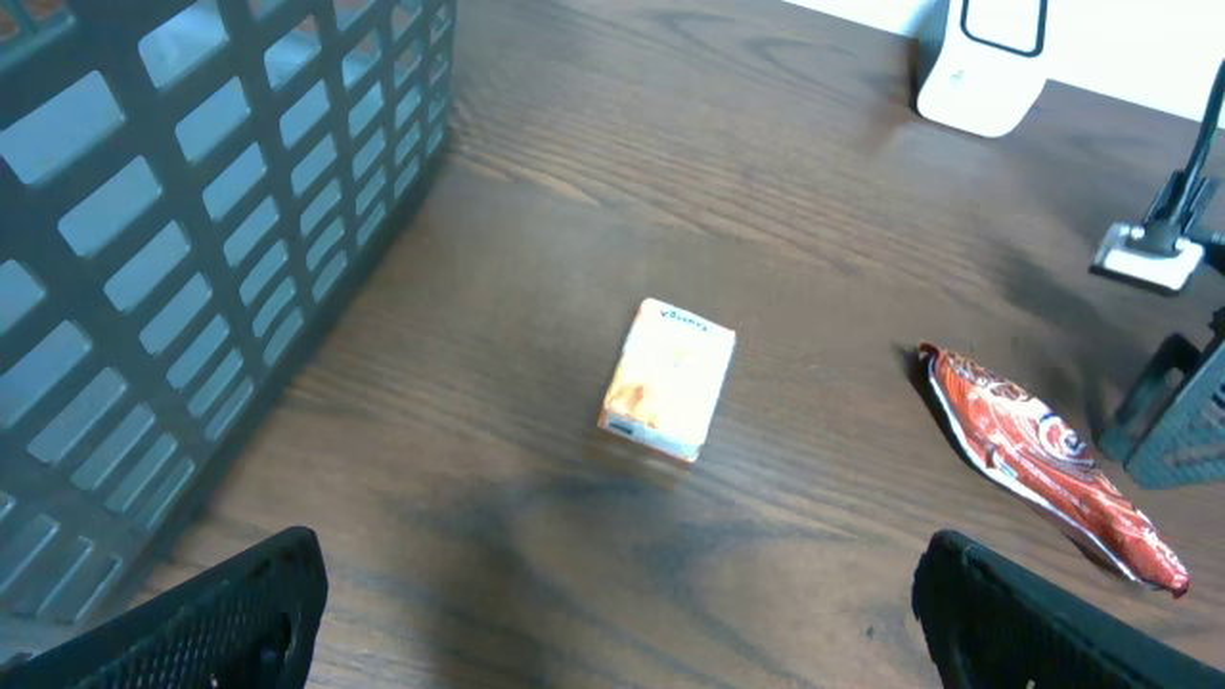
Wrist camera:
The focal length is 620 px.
Straight-line distance, the orange snack wrapper at (1026, 450) to the small box at (670, 374)? Measure in inches. Answer in a sentence.
The small box at (670, 374) lies at a distance from the orange snack wrapper at (1026, 450) of about 7.9 inches.
I'd like to know the width of the small box at (670, 374). Measure in inches. Tell me briefly.
In reality, the small box at (670, 374) is 2.1 inches wide.
How much is the width of the orange snack wrapper at (1026, 450)? Measure in inches. Answer in a sentence.
The estimated width of the orange snack wrapper at (1026, 450) is 1.7 inches.
